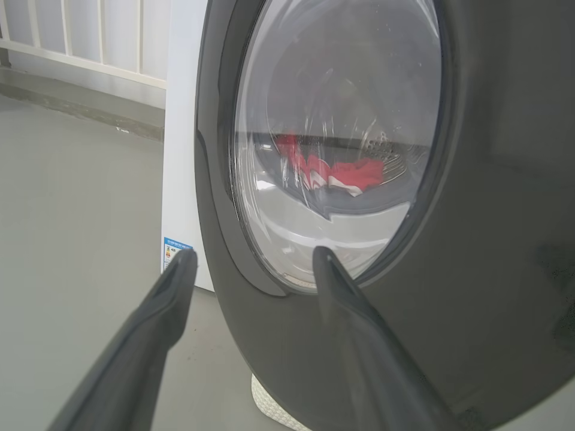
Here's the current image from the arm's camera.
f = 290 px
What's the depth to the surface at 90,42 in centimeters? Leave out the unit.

105.9

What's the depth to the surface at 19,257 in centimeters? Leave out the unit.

60.9

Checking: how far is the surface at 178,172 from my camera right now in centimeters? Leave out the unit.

51.3

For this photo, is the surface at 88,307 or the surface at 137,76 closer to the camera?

surface at 88,307

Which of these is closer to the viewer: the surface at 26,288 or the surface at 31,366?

surface at 31,366

